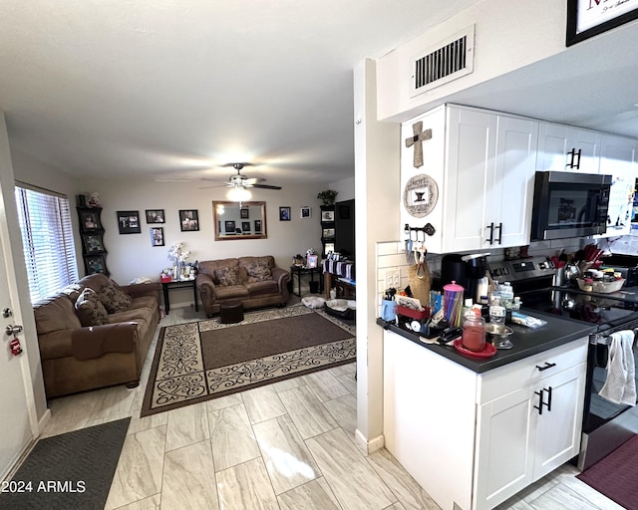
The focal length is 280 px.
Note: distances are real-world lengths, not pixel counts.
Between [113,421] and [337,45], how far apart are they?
3040 millimetres

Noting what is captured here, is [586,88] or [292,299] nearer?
[586,88]

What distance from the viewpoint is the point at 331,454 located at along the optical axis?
186cm

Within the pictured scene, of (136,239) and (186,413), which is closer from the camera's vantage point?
(186,413)

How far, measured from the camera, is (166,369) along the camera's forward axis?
301 centimetres

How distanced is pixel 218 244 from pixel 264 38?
4.65 meters

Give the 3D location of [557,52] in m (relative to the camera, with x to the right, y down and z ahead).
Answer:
(0.83, -0.71, 0.98)

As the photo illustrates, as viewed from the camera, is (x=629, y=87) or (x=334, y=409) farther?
(x=334, y=409)

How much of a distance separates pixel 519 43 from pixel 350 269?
142 inches

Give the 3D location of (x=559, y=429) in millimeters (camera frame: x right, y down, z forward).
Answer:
(1337, 972, 1558)

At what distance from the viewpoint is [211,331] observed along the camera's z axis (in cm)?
403

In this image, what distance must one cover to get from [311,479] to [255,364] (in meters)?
1.55

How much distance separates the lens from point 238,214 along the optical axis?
5.66 meters

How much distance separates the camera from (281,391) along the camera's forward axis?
8.44 ft

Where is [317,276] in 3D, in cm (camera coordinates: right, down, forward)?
(-3, 49, 639)

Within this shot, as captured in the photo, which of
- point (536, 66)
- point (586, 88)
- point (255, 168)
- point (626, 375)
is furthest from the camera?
point (255, 168)

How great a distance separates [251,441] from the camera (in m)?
1.99

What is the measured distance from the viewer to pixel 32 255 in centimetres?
296

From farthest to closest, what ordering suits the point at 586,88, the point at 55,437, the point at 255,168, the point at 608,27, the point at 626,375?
1. the point at 255,168
2. the point at 55,437
3. the point at 626,375
4. the point at 586,88
5. the point at 608,27

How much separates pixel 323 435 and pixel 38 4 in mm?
2697

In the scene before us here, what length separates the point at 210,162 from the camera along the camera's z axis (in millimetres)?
3709

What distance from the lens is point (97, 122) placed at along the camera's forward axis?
224cm

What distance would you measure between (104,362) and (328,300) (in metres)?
3.22
